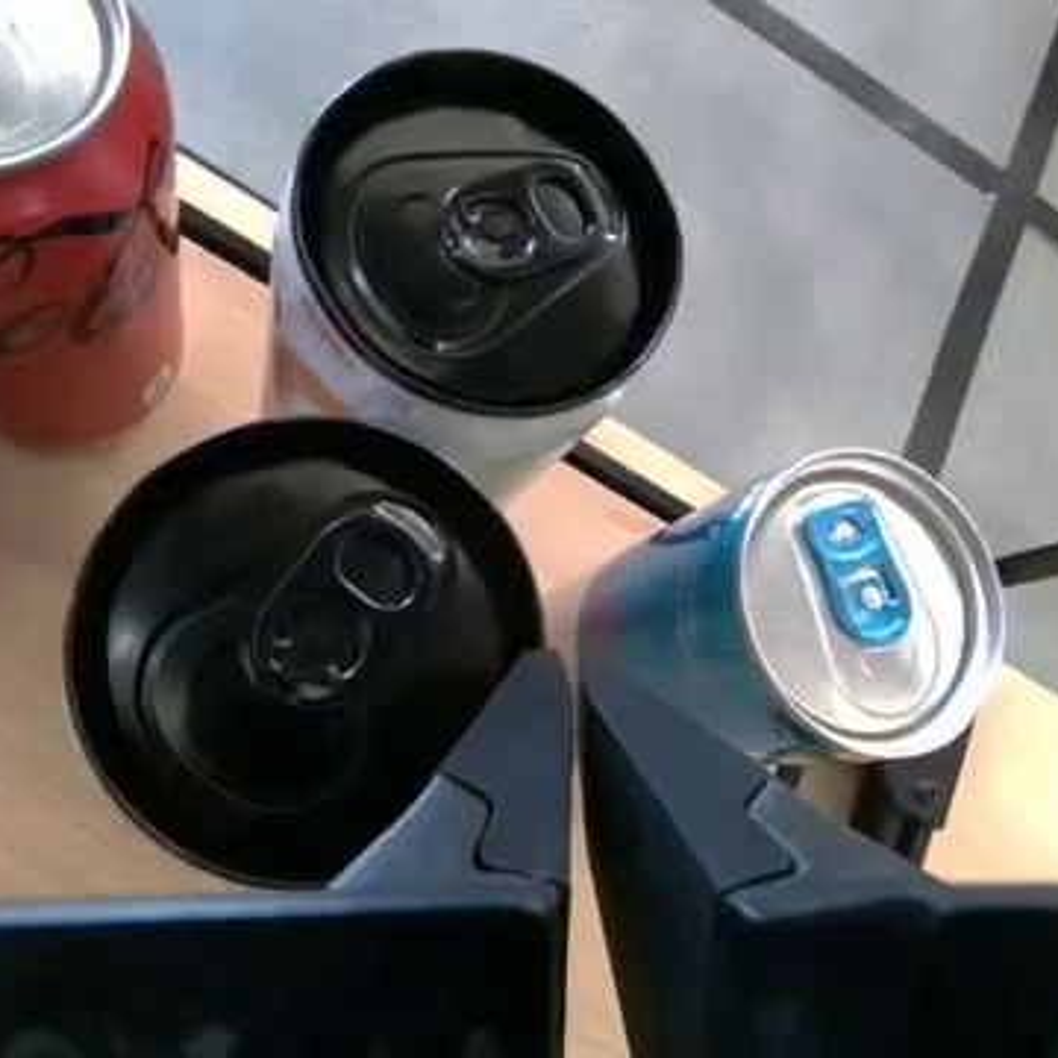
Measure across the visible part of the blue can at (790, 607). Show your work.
True size ≈ 4.8 cm
Edge pixels: (786, 470), (795, 757)
Size in pixels = sqrt((795 - 786)^2 + (757 - 470)^2) = 287 px
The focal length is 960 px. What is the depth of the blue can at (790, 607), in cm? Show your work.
Depth = focal length * true size / size in pixels = 960 * 4.8 / 287 = 16.1 cm
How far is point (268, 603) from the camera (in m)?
0.11
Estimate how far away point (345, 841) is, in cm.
11.0
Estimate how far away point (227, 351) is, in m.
0.28
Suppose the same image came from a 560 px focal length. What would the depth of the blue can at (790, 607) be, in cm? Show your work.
Depth = focal length * true size / size in pixels = 560 * 4.8 / 287 = 9.4 cm
